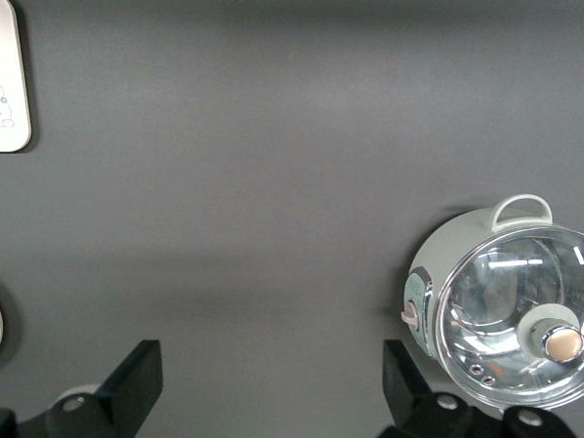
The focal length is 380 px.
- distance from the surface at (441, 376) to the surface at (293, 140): 45.0 cm.
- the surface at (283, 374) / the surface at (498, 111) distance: 52.2 cm.
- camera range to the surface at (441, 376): 61.8 cm.
